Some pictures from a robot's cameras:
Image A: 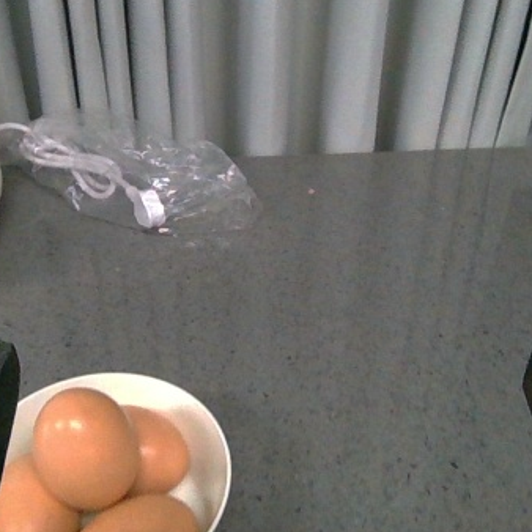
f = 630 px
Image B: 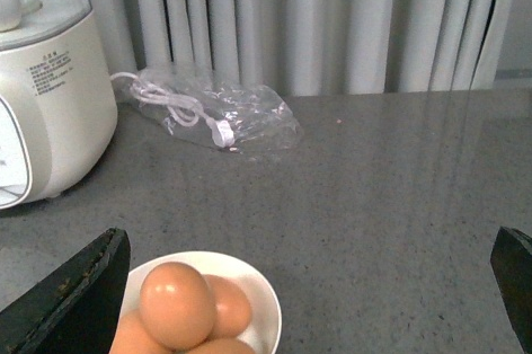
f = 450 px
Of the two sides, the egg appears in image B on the left.
